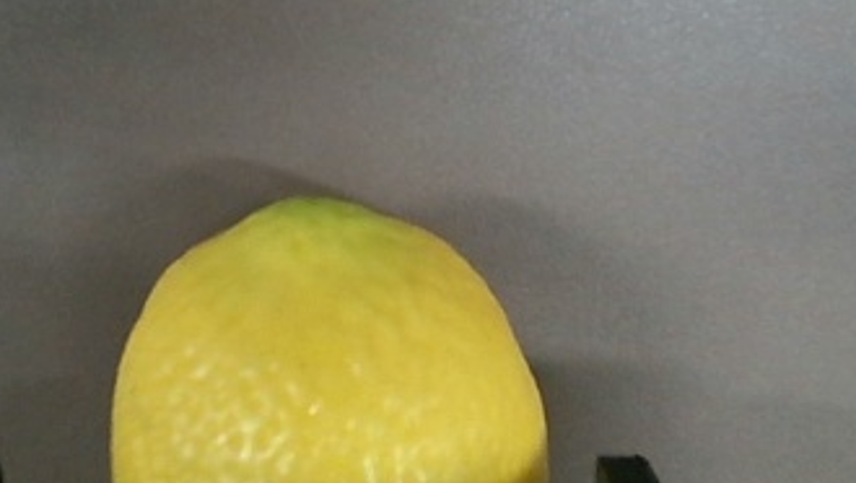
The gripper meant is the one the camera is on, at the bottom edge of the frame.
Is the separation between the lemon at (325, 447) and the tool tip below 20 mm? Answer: no
